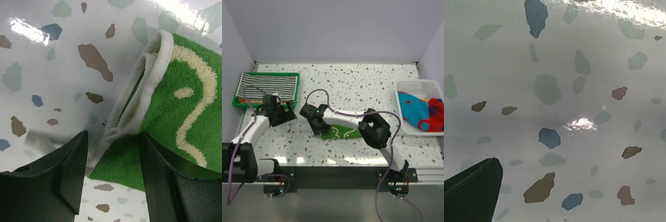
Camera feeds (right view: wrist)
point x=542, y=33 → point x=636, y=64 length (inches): 2.4
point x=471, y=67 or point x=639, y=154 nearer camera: point x=471, y=67
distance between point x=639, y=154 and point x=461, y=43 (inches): 5.3
